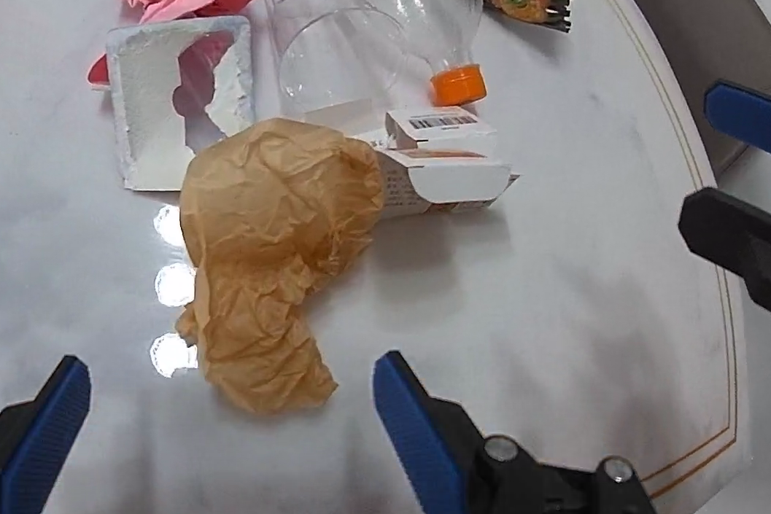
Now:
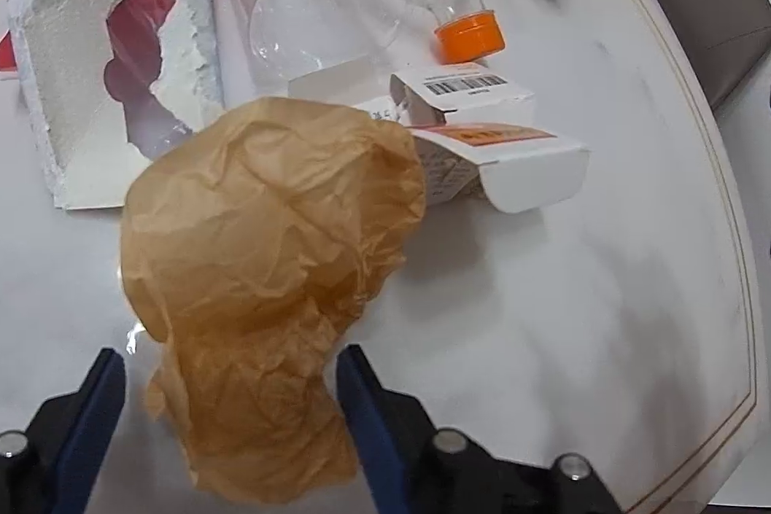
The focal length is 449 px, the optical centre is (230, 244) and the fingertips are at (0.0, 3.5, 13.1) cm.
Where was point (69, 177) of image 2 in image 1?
[139, 166]
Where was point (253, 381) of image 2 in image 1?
[253, 299]
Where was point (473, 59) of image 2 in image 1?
[459, 104]
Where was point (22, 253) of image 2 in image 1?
[95, 217]
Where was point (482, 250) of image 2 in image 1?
[450, 254]
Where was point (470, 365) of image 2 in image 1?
[432, 343]
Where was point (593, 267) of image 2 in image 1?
[555, 282]
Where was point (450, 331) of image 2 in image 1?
[417, 313]
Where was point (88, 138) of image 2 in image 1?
[156, 140]
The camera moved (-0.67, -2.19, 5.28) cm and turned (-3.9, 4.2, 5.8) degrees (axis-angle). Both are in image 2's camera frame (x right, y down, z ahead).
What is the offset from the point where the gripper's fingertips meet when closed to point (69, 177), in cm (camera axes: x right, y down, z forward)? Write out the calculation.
In image 1: (139, 166)
Lens distortion: small
With the camera's turn undone = (139, 166) rotated by (3.9, -4.2, -5.8) degrees = (93, 144)
Shift in y = 144 - 177 = -33 px
Pixels from centre = 144 - 244 = -100 px
Depth = (focal length * move down - pixels from centre * move ahead) / shift = (449 * (-2.19) - (-100) * 5.28) / (-33) = (-983.31 - (-528)) / (-33) = -455.31 / (-33) = 13.8 cm
Right of the camera: about -5.2 cm
Down from the camera: about -2.2 cm
From the fingertips = (right, down, depth) - fingertips = (-5.2, -2.2, 13.8) - (0.0, 3.5, 13.1) = (-5.2, -5.7, 0.7) cm
If I closed now, would that point be between the fingertips? no
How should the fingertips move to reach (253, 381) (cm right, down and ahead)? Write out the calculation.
In image 1: (253, 299)
Lens distortion: small
With the camera's turn undone = (253, 299) rotated by (3.9, -4.2, -5.8) degrees = (224, 267)
Shift in y = 267 - 381 = -114 px
Pixels from centre = 267 - 244 = 23 px
Depth = (focal length * move down - pixels from centre * move ahead) / shift = (449 * (-2.19) - 23 * 5.28) / (-114) = (-983.31 - 121.44) / (-114) = -1104.75 / (-114) = 9.7 cm
Right of the camera = (x - centre x) * depth / focal length = (253 - 230) * 9.7 / 449 = 0.5 cm
Down from the camera = (y - centre y) * depth / focal length = (381 - 244) * 9.7 / 449 = 3.0 cm
From the fingertips = (right, down, depth) - fingertips = (0.5, 3.0, 9.7) - (0.0, 3.5, 13.1) = (0.5, -0.5, -3.4) cm
If I closed now, would that point be between the fingertips? maybe
